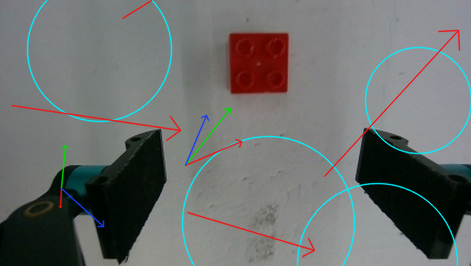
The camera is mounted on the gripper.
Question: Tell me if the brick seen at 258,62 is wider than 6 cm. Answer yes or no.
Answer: No

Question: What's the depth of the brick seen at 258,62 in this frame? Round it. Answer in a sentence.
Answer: The brick seen at 258,62 appears at a camera distance of 13 cm.

